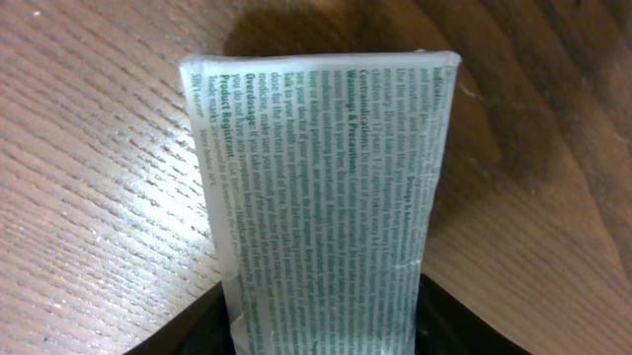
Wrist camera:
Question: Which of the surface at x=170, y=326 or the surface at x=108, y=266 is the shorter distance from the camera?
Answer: the surface at x=170, y=326

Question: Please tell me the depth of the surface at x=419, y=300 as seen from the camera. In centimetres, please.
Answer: about 7.3 centimetres

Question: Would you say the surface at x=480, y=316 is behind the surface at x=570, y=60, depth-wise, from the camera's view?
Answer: yes

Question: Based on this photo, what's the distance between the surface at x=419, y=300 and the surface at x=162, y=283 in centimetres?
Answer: about 8.0 centimetres

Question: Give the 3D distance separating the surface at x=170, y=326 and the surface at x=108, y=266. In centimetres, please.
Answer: about 4.8 centimetres

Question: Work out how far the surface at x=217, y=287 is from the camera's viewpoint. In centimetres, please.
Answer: about 8.2 centimetres

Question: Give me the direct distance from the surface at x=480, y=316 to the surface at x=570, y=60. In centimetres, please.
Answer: about 9.2 centimetres

